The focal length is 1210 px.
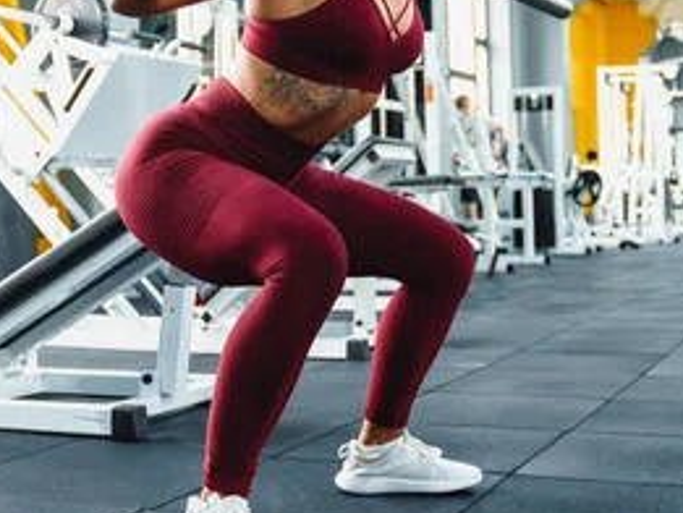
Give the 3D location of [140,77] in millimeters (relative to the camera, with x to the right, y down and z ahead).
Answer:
(-677, -601, 4003)

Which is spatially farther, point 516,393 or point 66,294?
point 516,393

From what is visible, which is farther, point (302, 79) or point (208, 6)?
point (208, 6)

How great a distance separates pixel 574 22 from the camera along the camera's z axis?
15.4 m

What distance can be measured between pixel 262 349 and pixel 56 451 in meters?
1.06

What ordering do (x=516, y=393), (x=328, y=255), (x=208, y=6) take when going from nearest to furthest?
1. (x=328, y=255)
2. (x=516, y=393)
3. (x=208, y=6)

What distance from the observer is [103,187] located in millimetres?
4627

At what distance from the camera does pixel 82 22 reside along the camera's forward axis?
4.32 m

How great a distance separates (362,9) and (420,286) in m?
0.47

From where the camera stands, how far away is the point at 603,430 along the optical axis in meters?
2.55

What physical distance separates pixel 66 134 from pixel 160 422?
5.01 ft

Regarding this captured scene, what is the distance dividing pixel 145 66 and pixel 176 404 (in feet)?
5.36

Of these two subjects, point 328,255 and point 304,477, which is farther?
point 304,477

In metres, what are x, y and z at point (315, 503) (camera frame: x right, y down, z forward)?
(-0.04, 0.39, 1.96)

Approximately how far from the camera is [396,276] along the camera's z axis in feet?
6.06

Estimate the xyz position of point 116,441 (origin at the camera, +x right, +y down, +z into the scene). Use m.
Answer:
(-0.46, 0.38, 2.52)

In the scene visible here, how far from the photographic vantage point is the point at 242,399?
4.96ft

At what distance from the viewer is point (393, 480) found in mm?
1998

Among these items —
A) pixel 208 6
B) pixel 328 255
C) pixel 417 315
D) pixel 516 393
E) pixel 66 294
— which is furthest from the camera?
pixel 208 6

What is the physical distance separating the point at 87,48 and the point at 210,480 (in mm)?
2813

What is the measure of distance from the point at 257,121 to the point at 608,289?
4.93 metres

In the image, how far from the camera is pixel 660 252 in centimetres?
1003

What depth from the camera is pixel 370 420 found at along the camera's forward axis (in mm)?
2009
